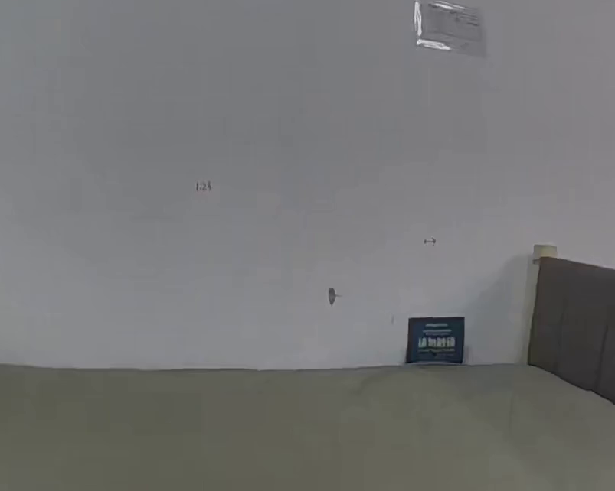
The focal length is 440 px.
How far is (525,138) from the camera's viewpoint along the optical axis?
3.921ft

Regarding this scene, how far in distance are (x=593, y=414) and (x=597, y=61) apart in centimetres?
118.6

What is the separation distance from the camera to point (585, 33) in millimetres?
1204

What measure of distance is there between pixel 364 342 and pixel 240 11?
38.14 inches

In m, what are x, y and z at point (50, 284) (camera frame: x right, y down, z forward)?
(-0.698, 0.084, 1.048)

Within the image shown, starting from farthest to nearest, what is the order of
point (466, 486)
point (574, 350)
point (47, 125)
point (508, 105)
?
point (508, 105) > point (47, 125) > point (574, 350) > point (466, 486)

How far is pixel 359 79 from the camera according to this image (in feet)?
3.69

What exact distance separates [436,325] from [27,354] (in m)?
1.18

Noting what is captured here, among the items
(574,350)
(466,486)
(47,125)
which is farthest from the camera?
(47,125)

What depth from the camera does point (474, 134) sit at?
117.4cm

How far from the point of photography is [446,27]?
3.756 ft

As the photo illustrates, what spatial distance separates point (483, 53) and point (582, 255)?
705 mm

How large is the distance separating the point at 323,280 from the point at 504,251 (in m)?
0.55

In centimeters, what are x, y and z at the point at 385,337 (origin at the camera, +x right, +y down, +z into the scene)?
(21.8, 25.3, 117.6)

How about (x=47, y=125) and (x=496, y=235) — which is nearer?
(x=47, y=125)

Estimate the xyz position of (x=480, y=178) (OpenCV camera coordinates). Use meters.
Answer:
(0.492, -0.202, 1.183)

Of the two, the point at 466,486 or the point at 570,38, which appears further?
the point at 570,38

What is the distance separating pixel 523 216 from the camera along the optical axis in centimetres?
120.8

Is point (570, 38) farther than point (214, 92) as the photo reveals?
Yes

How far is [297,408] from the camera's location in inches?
32.36

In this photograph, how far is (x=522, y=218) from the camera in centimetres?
120.7

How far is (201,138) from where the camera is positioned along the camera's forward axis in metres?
1.08

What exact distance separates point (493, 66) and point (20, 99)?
134.4 centimetres
